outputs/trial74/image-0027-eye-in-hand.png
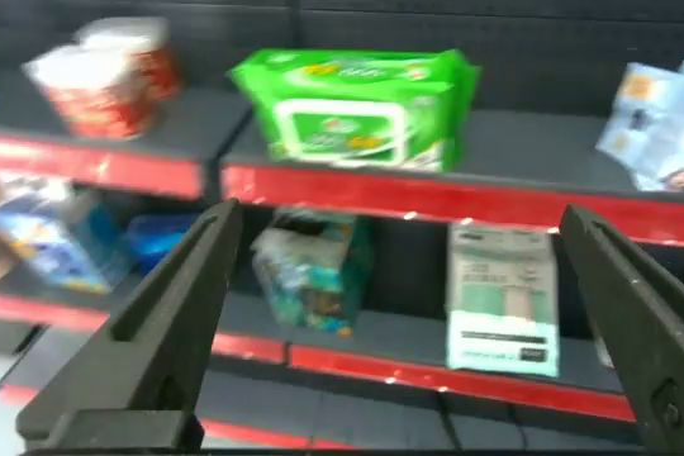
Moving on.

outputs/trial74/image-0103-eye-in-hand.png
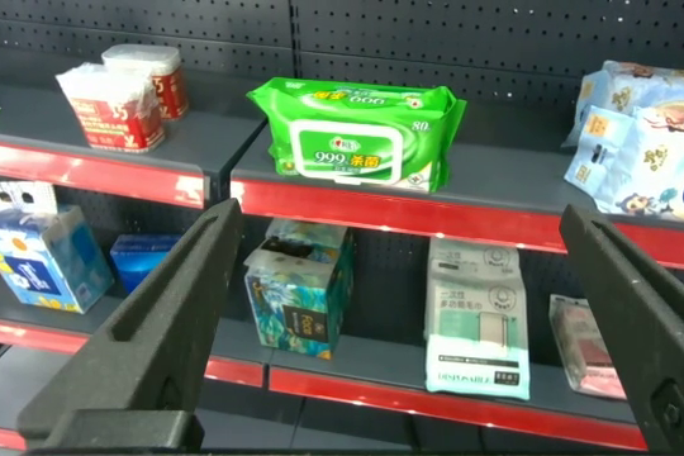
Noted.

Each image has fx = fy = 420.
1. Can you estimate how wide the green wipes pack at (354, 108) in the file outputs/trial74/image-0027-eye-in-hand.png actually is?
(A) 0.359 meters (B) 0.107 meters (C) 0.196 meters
(B) 0.107 meters
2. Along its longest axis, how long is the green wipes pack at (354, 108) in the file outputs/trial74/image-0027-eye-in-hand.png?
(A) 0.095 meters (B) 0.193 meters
(B) 0.193 meters
